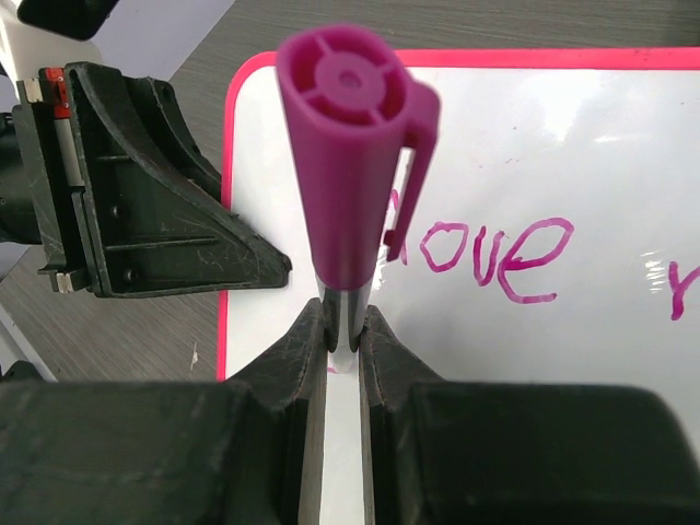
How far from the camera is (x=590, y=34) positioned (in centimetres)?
35.3

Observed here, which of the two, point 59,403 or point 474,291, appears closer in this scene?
point 59,403

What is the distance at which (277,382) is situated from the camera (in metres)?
0.08

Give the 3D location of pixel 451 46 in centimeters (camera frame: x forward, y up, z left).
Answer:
(40.5, 20.5, -9.5)

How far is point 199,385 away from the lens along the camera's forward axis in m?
0.04

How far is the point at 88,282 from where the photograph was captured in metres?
0.19

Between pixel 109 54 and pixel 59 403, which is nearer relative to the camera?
pixel 59 403

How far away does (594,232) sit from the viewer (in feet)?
0.44

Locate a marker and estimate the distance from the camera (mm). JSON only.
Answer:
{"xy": [349, 165], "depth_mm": 43}

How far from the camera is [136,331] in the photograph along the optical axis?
0.40m

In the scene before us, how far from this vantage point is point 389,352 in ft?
0.32

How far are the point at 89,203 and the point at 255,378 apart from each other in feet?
0.48

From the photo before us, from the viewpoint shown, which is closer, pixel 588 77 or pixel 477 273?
pixel 588 77

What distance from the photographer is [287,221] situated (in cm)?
19.4

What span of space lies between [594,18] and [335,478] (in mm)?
408

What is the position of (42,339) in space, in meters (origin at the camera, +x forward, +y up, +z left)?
(0.441, -0.081, 0.322)

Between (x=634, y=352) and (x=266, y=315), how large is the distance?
0.15 metres

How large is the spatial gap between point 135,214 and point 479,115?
0.499 ft
